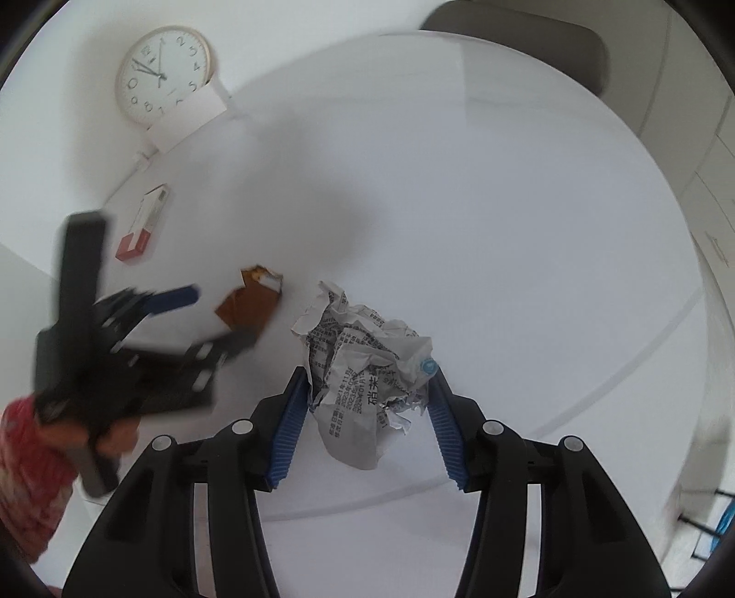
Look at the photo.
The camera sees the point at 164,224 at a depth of 34.5 cm.
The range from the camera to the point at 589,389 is 15.3 cm.
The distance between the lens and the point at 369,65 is 37.9 cm.
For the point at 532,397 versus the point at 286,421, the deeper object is the point at 532,397.
